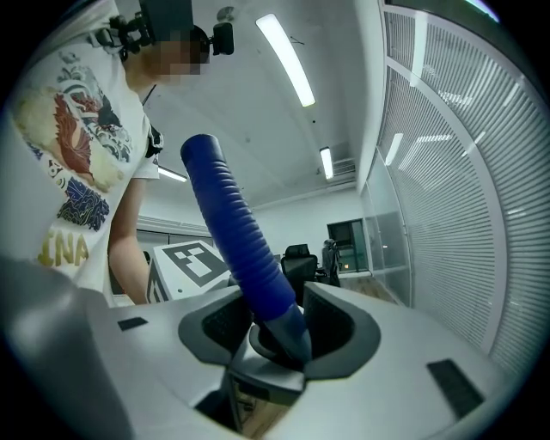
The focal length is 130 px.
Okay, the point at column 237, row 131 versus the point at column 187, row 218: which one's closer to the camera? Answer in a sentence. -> Of the point at column 237, row 131 and the point at column 187, row 218, the shallower in depth is the point at column 237, row 131.
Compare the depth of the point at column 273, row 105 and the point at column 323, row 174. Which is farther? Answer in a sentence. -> Of the point at column 273, row 105 and the point at column 323, row 174, the camera is farther from the point at column 323, row 174.
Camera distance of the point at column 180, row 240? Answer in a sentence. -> In this image, the depth of the point at column 180, row 240 is roughly 380 cm.
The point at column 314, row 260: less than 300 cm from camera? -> yes
